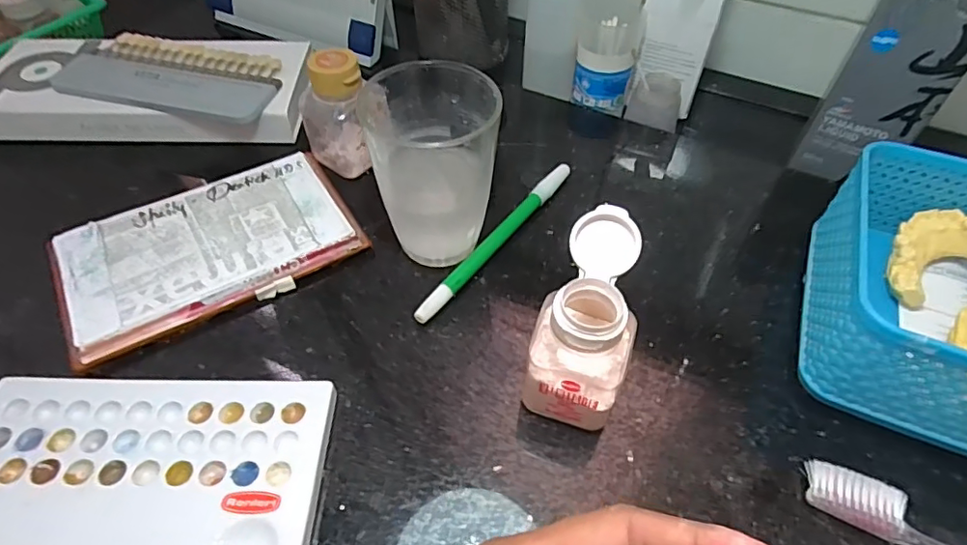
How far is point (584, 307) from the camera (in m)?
0.225
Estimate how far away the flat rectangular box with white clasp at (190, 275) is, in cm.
30.7
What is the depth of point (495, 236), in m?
0.317
